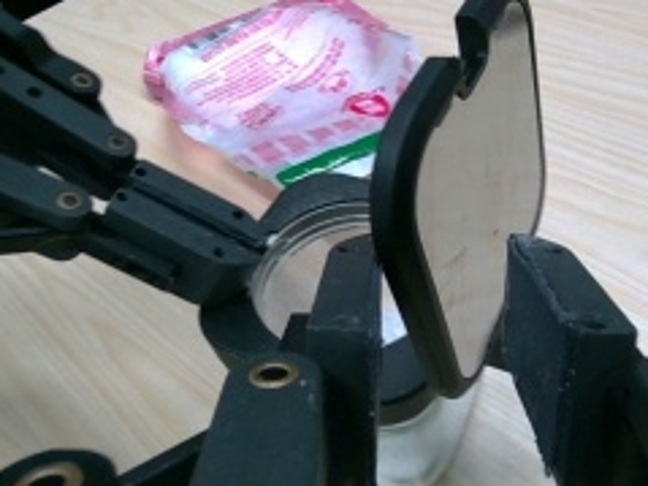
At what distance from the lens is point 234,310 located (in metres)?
0.166

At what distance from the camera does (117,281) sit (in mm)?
302

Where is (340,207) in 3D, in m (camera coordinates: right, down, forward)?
(0.006, -0.011, 0.188)

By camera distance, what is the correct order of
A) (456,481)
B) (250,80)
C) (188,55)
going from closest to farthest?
(456,481), (250,80), (188,55)

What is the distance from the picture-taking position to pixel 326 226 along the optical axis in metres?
0.190

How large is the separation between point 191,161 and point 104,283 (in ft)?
0.291

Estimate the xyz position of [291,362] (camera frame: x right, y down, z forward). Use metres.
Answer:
(-0.004, 0.014, 0.072)

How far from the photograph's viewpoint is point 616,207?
274 millimetres

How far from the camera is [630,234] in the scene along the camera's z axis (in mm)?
262

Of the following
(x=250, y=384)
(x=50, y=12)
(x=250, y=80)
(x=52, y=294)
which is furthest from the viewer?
(x=50, y=12)

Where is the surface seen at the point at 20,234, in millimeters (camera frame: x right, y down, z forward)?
(-70, -2, 146)

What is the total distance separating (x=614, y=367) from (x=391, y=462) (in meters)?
0.141

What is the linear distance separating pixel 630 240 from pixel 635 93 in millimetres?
115

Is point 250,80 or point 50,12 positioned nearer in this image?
point 250,80

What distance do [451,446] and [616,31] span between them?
305 mm

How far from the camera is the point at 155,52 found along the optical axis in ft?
1.307

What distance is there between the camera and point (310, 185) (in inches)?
7.68

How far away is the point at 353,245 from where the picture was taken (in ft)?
0.330

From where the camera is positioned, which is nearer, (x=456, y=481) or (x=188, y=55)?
(x=456, y=481)

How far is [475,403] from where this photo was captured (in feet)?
0.738

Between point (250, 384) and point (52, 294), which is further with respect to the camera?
point (52, 294)

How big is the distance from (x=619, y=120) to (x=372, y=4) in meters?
0.210

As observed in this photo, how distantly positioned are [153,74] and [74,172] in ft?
0.792
